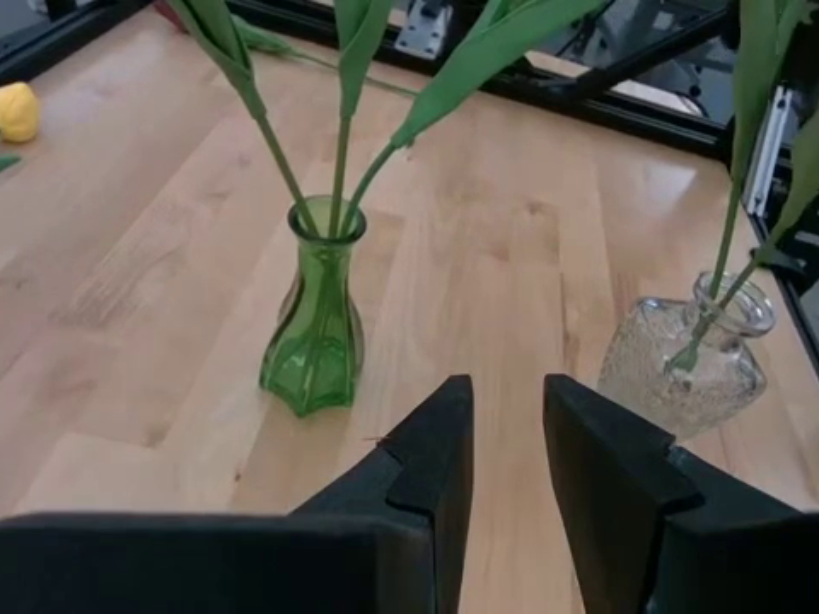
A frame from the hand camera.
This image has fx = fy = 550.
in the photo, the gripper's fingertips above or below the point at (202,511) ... above
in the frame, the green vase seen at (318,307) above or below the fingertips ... above
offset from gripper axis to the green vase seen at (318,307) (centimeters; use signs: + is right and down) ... (-8.5, 4.3)
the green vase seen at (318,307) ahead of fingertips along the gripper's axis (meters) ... 0.181
